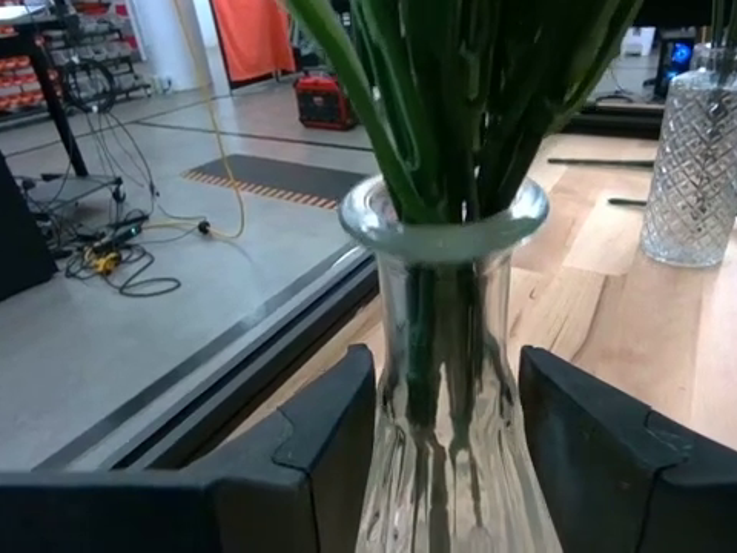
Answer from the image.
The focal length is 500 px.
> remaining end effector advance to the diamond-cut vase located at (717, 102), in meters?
approx. 0.206m
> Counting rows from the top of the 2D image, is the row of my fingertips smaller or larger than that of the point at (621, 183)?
larger
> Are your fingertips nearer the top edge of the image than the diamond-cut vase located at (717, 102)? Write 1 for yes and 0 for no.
0
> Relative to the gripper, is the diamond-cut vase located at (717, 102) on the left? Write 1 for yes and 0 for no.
0
